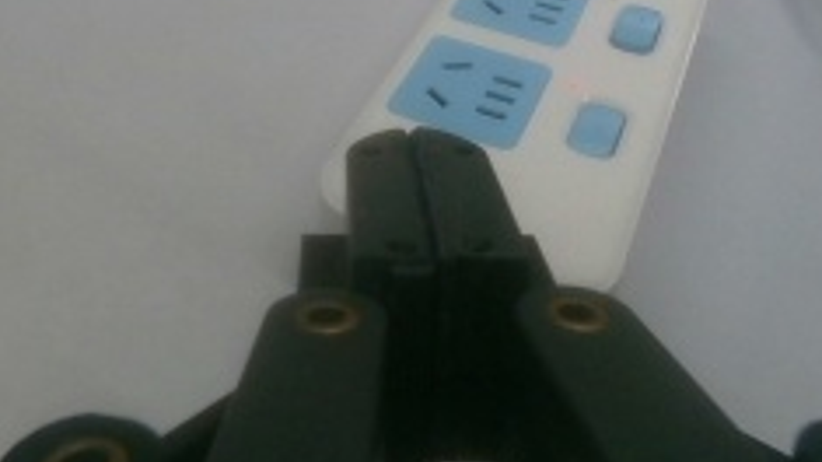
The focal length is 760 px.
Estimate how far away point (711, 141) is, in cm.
24.4
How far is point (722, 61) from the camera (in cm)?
26.9
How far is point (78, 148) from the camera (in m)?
0.208
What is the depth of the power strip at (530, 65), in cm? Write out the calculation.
Real size ≈ 6.8 cm
Endpoints: (422, 32), (673, 110)
Size in the image = √((673 − 422)² + (110 − 32)²) = 263 px
Depth = focal length × real size ÷ size in the image = 760 × 6.8 ÷ 263 = 19.7 cm
